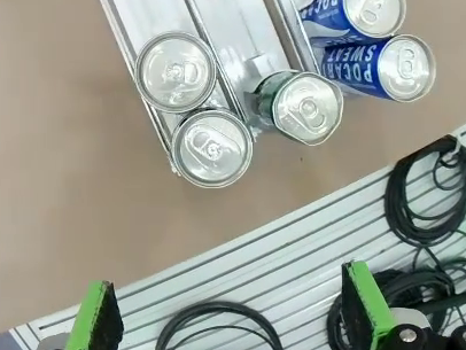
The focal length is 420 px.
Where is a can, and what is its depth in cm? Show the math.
Pixel: (175, 64)
Opposite edges: (134, 72), (216, 72)
Apparent size = 216 − 134 = 82 px
Actual size ≈ 5.4 cm
Distance = focal length × actual size / apparent size = 420 × 5.4 / 82 = 27.7 cm
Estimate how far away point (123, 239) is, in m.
0.43
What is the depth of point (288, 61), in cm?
41.3
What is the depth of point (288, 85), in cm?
28.2
